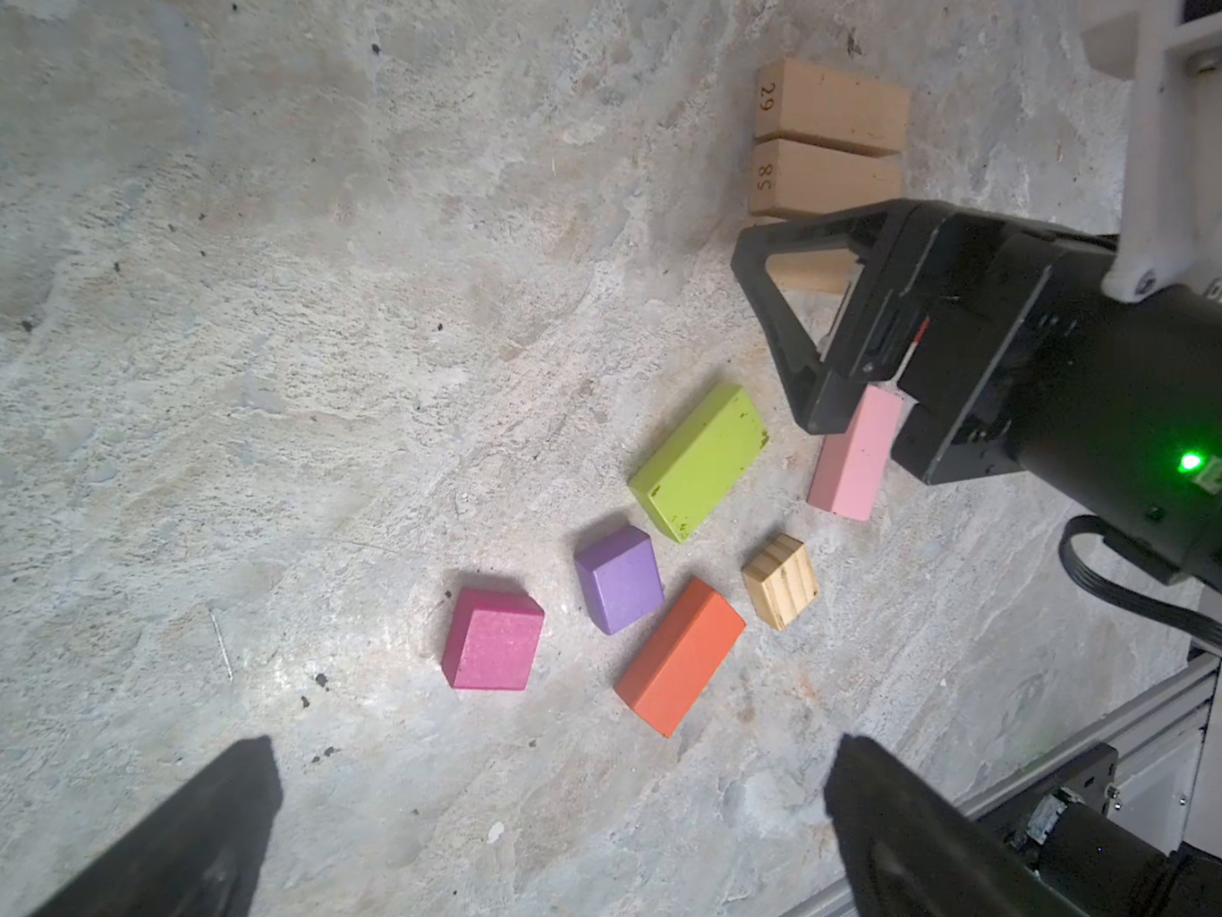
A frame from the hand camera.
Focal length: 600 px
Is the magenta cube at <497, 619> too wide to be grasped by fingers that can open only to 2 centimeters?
yes
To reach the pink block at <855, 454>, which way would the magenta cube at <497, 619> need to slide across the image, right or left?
right
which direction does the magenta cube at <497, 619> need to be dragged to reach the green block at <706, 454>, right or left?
right
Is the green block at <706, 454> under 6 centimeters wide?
yes
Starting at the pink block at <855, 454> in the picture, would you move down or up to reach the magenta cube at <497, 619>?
down
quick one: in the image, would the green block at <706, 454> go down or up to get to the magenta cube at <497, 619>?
down
